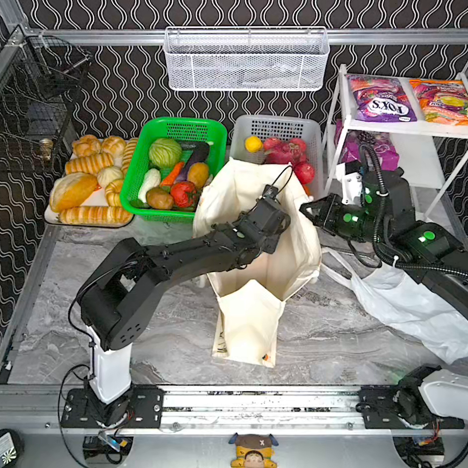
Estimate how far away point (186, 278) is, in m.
0.575
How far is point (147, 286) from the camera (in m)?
0.482
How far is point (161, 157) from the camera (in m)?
1.102
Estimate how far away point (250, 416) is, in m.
0.753
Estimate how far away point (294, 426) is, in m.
0.751
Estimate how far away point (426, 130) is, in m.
0.802
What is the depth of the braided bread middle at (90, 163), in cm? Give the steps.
Real span ≈ 14.1 cm
Opposite edges: (66, 167), (113, 159)
Span in pixels = √((113 − 66)² + (167 − 159)²) = 48 px
Focal length ≈ 370 px
Distance from the camera = focal length × real span / span in pixels = 370 × 14.1 / 48 = 108.7 cm
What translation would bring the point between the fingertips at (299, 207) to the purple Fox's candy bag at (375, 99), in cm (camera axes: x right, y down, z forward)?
17.5, -23.3, 4.8
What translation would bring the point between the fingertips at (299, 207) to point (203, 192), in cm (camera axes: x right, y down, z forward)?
-19.8, -2.9, 0.7
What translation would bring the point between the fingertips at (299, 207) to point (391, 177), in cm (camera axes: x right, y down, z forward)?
11.2, -5.6, -18.0
